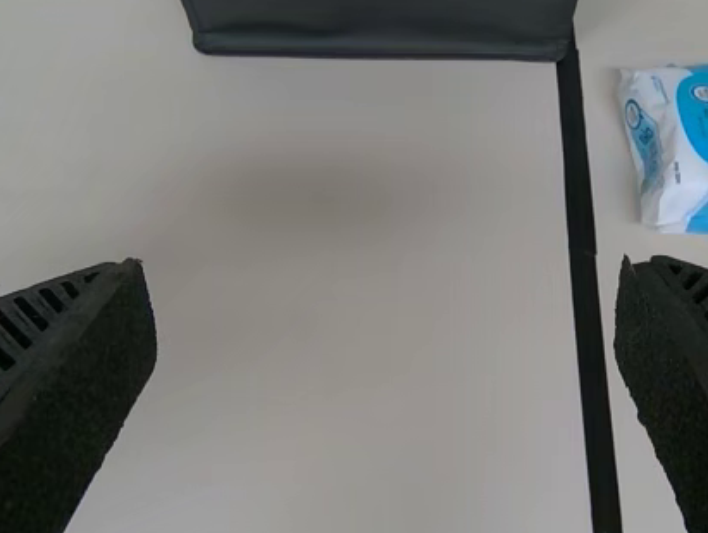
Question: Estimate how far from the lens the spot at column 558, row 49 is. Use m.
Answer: 0.506 m

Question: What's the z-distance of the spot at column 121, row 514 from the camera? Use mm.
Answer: 420 mm

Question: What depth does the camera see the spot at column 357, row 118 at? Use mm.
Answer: 510 mm

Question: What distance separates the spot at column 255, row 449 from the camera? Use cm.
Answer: 42.6 cm

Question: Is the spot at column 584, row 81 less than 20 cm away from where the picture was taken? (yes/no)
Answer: No

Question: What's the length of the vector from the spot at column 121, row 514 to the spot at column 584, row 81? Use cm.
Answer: 43.7 cm

